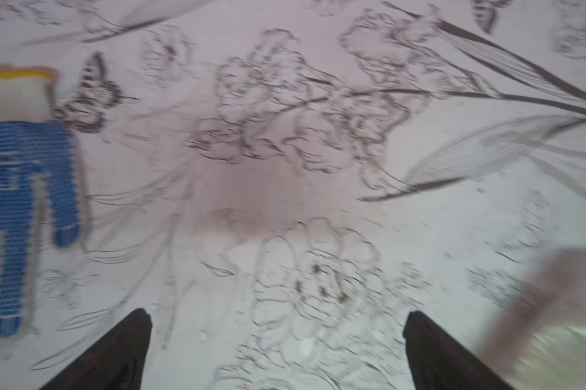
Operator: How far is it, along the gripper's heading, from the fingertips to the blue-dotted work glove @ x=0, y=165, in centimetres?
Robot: Looks like 13.4 cm.
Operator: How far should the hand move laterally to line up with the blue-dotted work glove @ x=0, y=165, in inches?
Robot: Roughly 9.2 in to the left.
